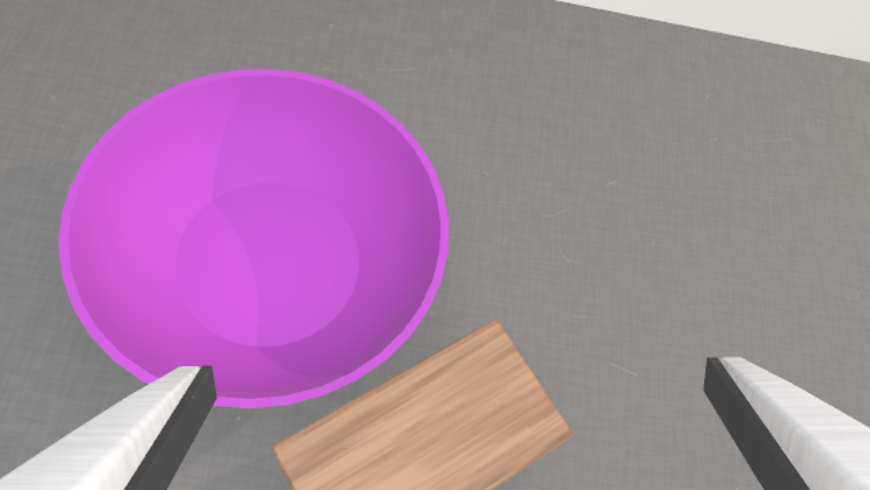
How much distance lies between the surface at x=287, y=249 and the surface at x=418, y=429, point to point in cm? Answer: 10.6 centimetres
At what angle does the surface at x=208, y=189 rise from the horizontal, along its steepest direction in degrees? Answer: 34°
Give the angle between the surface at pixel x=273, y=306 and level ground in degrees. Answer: 0°
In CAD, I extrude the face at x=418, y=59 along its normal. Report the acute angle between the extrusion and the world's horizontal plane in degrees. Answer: 90°
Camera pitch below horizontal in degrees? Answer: 63°
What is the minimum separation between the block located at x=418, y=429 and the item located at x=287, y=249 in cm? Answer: 0.8 centimetres
